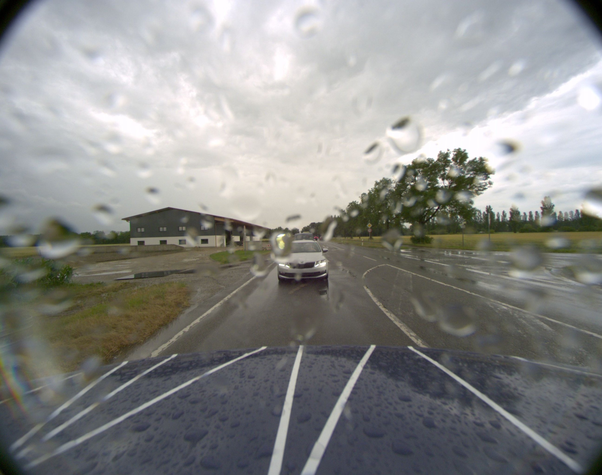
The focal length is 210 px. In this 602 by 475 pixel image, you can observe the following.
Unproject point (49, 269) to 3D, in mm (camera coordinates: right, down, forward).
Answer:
(-10750, 1258, 8992)

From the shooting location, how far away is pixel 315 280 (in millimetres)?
7054

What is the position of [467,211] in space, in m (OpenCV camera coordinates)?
(18.97, -3.20, 24.19)

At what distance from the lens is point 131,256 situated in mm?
29856

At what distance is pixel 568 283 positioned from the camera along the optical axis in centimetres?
696

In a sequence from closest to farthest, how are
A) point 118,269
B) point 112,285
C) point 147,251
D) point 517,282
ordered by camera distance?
point 517,282 < point 112,285 < point 118,269 < point 147,251

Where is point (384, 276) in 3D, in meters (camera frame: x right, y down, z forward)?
(3.29, 1.45, 8.44)

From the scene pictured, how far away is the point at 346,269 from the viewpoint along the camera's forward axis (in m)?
10.5

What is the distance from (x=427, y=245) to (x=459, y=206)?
5911 mm

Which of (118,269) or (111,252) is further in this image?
(111,252)

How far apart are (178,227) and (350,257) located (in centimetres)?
5284

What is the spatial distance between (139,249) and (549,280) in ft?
169

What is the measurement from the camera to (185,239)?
59257 mm

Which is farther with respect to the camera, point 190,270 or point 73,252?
point 73,252

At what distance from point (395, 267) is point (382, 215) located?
33342 millimetres

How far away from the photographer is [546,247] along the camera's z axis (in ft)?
67.4

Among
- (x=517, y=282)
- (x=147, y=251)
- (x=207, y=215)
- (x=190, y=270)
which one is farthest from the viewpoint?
(x=207, y=215)

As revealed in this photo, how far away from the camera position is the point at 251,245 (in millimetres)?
39822

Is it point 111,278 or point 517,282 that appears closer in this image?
point 517,282

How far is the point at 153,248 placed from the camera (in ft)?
132

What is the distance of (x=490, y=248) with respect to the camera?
74.5ft

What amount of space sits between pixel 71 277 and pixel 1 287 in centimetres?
267

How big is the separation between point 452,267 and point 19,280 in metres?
18.0
